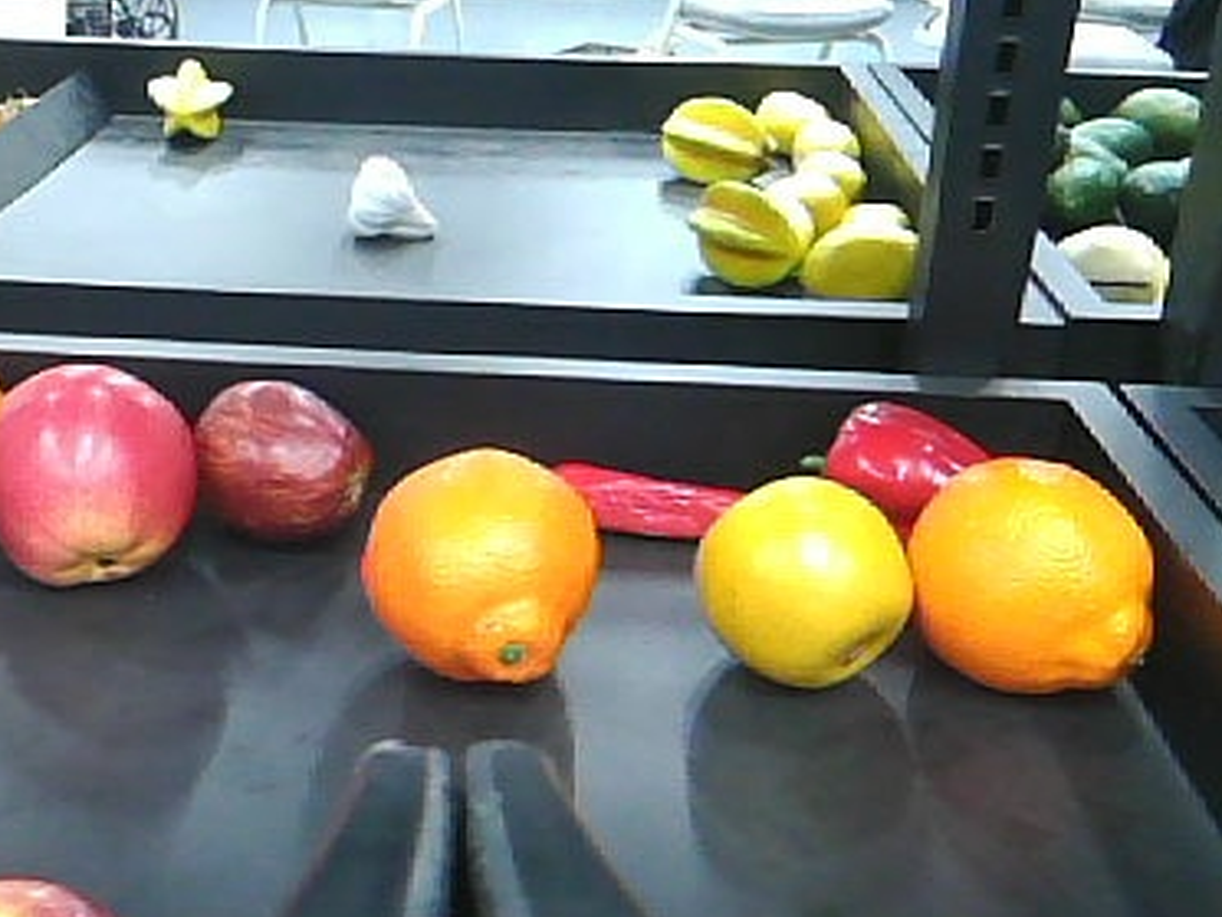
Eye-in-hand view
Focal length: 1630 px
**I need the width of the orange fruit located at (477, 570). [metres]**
Maybe 0.088 metres.

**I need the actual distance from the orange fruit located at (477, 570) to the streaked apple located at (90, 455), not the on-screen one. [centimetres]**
My estimate is 18.0 centimetres.

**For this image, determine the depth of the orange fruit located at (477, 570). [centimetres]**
Looks like 60.6 centimetres.

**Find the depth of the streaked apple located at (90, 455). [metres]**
Roughly 0.676 metres.

